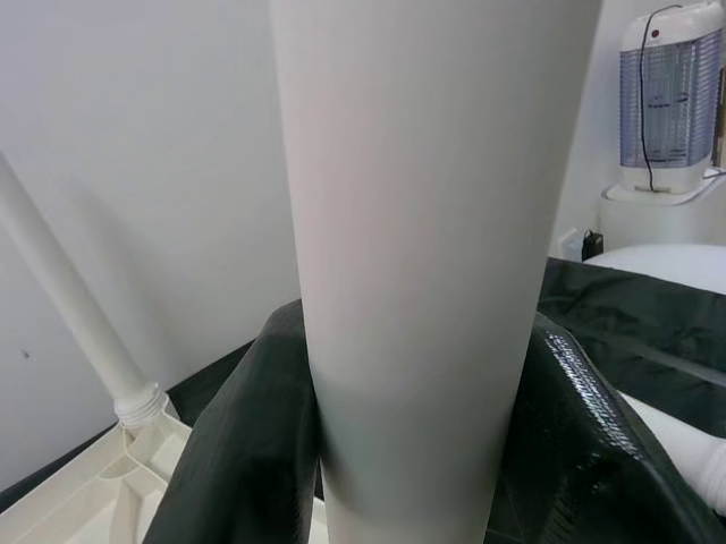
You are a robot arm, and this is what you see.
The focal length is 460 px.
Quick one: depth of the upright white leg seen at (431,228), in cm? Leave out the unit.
5.2

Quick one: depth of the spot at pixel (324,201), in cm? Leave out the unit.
5.4

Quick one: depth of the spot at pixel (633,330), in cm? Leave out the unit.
46.9

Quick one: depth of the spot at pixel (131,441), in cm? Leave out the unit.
44.1

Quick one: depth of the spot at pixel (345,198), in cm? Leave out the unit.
5.3

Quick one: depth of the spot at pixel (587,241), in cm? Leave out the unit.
99.6

